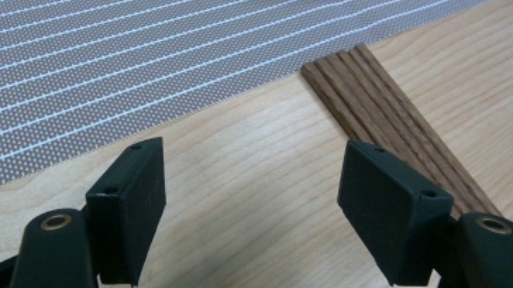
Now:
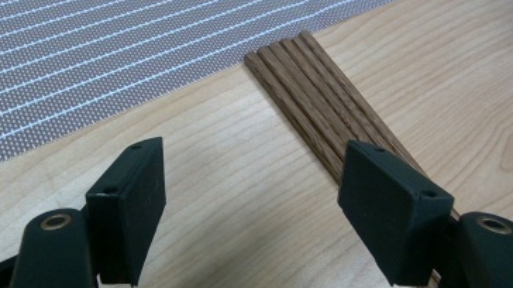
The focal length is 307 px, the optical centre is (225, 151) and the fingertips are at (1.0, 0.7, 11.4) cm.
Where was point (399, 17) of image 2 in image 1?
[452, 33]
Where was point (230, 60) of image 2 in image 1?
[286, 69]
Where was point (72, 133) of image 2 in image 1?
[121, 139]
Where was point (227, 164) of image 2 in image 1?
[288, 174]
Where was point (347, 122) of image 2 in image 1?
[406, 139]
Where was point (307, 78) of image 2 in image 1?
[366, 92]
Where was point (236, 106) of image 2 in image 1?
[295, 116]
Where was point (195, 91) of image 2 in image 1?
[253, 98]
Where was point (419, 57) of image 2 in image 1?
[473, 75]
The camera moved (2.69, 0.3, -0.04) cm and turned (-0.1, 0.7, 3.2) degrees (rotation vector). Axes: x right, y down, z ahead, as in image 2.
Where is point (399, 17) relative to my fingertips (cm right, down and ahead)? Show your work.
Match in image 1: (452, 33)
Lens distortion: small
Without the rotation = (452, 33) rotated by (0.1, -0.7, -3.2) degrees = (440, 21)
Shift in x = 440 - 399 = 41 px
Pixels from centre = 440 - 225 = 215 px
Depth = (focal length * move right - pixels from centre * move ahead) / shift = (307 * 2.69 - 215 * (-0.04)) / 41 = (825.83 - (-8.6)) / 41 = 834.43 / 41 = 20.4 cm
Right of the camera ~ 11.7 cm
Down from the camera ~ -9.0 cm
Offset = (right, down, depth) - fingertips = (11.7, -9.0, 20.4) - (1.0, 0.7, 11.4) = (10.7, -9.7, 9.0) cm
Would the fingertips close on that exact spot? no
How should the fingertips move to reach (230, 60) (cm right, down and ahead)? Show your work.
Match in image 1: (286, 69)
Lens distortion: small
Without the rotation = (286, 69) rotated by (0.1, -0.7, -3.2) degrees = (277, 65)
Shift in x = 277 - 230 = 47 px
Pixels from centre = 277 - 225 = 52 px
Depth = (focal length * move right - pixels from centre * move ahead) / shift = (307 * 2.69 - 52 * (-0.04)) / 47 = (825.83 - (-2.08)) / 47 = 827.91 / 47 = 17.6 cm
Right of the camera = (x - centre x) * depth / focal length = (230 - 225) * 17.6 / 307 = 0.3 cm
Down from the camera = (y - centre y) * depth / focal length = (60 - 151) * 17.6 / 307 = -5.2 cm
Offset = (right, down, depth) - fingertips = (0.3, -5.2, 17.6) - (1.0, 0.7, 11.4) = (-0.7, -5.9, 6.2) cm
Would the fingertips close on that exact spot? no
